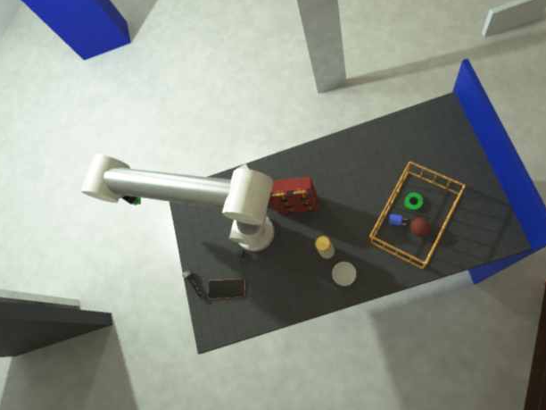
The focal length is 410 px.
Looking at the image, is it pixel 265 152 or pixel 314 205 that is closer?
pixel 314 205

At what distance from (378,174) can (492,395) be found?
132.9cm

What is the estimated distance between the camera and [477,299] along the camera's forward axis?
211.1cm

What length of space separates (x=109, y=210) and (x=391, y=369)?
6.536ft

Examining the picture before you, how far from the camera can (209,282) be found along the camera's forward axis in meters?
1.54

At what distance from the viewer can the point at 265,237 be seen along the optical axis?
1520 millimetres

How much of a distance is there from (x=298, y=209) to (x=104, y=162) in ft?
2.16

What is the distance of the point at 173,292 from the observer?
99.17 inches

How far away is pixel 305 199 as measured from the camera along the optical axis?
1419 millimetres

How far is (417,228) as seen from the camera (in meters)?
1.37

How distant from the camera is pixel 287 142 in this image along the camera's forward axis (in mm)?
2652

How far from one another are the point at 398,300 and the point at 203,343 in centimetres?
116.9

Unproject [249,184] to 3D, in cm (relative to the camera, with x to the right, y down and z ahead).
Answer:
(-5.9, -5.2, 105.8)

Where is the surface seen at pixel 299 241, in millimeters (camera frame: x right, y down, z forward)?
(97, 135, 1521)

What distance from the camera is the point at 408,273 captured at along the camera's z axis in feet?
4.58

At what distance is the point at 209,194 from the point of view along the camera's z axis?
1.11 meters

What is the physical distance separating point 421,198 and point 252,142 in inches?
58.29

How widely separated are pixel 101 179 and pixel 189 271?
471 mm

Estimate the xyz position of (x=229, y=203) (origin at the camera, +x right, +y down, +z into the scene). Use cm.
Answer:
(-10.9, -0.4, 106.1)
